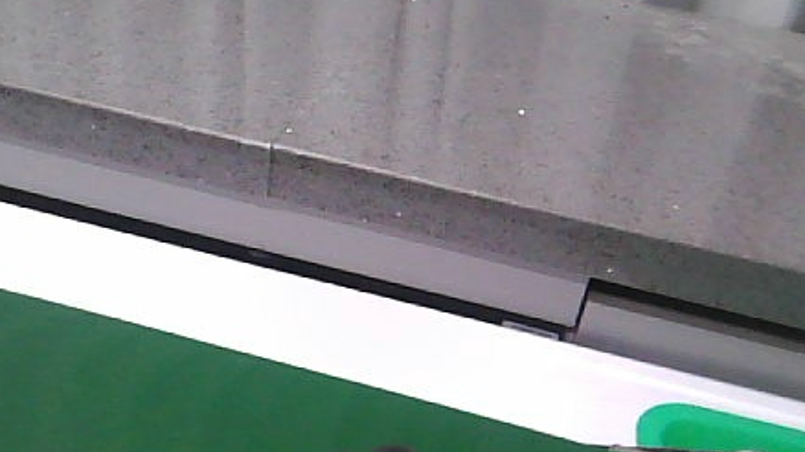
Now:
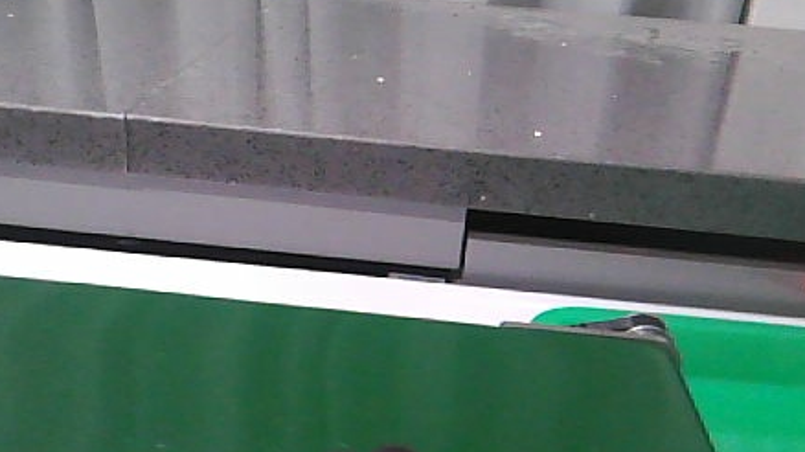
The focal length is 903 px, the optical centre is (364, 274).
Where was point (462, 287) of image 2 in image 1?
[573, 348]
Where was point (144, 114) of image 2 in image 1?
[289, 145]
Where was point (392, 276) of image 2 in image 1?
[505, 325]
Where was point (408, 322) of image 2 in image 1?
[521, 432]
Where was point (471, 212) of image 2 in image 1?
[594, 280]
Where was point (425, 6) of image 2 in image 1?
[576, 2]
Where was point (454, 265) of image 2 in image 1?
[569, 323]
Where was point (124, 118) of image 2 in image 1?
[270, 148]
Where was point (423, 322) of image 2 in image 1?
[536, 434]
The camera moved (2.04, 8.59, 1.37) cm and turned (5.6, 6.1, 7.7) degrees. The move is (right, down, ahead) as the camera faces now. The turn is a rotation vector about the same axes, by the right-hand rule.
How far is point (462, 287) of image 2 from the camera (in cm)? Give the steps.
In image 1: (573, 348)
Lens distortion: small
Without the rotation = (573, 348) rotated by (-5.6, -6.1, -7.7) degrees = (490, 413)
Shift in y = 413 - 287 = 126 px
Pixels from centre = 413 - 274 = 139 px
Depth = (focal length × move down - pixels from centre × move ahead) / shift = (903 × 8.59 - 139 × 1.37) / 126 = (7756.77 - 190.43) / 126 = 7566.34 / 126 = 60.1 cm
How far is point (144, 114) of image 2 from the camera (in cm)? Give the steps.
In image 1: (289, 145)
Lens distortion: small
Without the rotation = (289, 145) rotated by (-5.6, -6.1, -7.7) degrees = (181, 250)
Shift in y = 250 - 114 = 136 px
Pixels from centre = 250 - 274 = -24 px
Depth = (focal length × move down - pixels from centre × move ahead) / shift = (903 × 8.59 - (-24) × 1.37) / 136 = (7756.77 - (-32.88)) / 136 = 7789.65 / 136 = 57.3 cm
